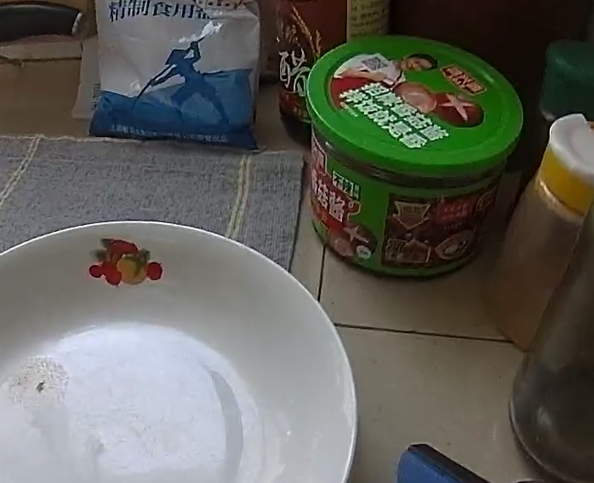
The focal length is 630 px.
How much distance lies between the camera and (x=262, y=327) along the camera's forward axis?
0.24 m

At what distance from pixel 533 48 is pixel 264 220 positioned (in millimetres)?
182

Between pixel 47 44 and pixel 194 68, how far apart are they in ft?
0.66

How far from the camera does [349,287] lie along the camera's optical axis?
12.14 inches

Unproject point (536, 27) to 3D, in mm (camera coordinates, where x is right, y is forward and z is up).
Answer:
(136, 323, 119)

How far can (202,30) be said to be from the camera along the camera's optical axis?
0.38 m

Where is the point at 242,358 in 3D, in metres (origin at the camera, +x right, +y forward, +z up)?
(-0.021, 0.247, -0.046)

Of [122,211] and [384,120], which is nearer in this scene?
[384,120]

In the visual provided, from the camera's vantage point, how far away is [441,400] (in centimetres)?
26.2

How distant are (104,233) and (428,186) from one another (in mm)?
140

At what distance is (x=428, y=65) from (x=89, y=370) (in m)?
0.22

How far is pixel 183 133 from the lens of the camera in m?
0.38

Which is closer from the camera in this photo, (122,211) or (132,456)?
(132,456)

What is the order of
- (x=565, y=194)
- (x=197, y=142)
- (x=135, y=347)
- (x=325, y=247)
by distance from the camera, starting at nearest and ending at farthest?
(x=565, y=194)
(x=135, y=347)
(x=325, y=247)
(x=197, y=142)

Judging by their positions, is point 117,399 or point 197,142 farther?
point 197,142

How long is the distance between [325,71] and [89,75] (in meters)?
0.21

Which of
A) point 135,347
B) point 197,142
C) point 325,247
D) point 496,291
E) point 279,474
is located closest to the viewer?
point 279,474

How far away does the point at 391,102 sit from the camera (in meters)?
0.28

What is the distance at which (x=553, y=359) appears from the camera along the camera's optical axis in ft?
0.71

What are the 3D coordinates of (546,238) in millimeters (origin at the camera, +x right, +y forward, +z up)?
(105, 251, 3)

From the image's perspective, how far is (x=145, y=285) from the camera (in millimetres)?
265

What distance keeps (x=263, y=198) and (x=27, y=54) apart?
290mm

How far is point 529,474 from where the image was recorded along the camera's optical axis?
23.6 cm
